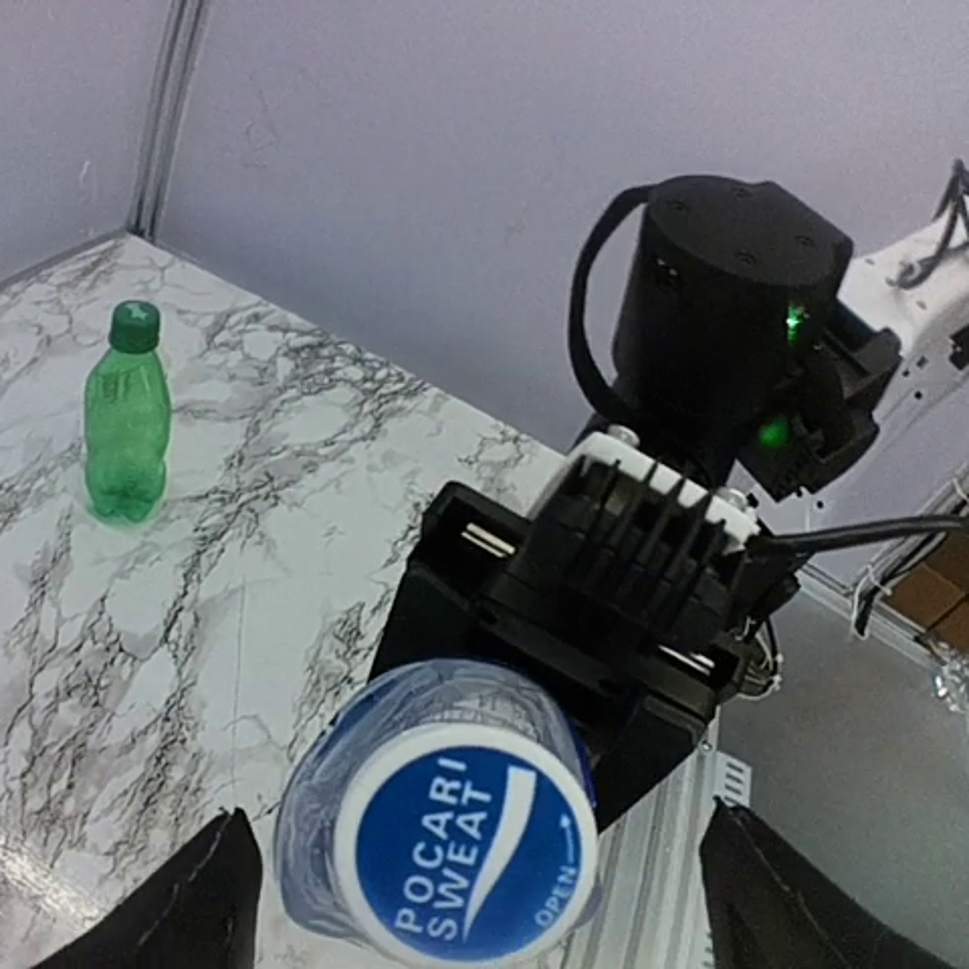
1. Horizontally in the camera view, the space between the green bottle @ 128,394 and the blue cap @ 465,822 lies on which side of the blue cap @ 465,822, left or right?
left
2. To slide the green bottle @ 128,394 to the horizontal centre of the photo, which way should it move, right or left?
right
3. Suppose the blue cap @ 465,822 got nudged directly away from the green cap @ 136,321. Would it move to the right or left in the image?
right
4. With focus locked on the green cap @ 136,321, does the blue cap @ 465,822 sit behind the focus or in front of the focus?
in front of the focus
5. Relative to the green cap @ 136,321, does the blue cap @ 465,822 belong to the background or the foreground of the shot?
the foreground
6. Would telling the robot to swing its gripper leftward in the camera frame send it toward it or away from it, with respect to the green cap @ 136,321?
toward it
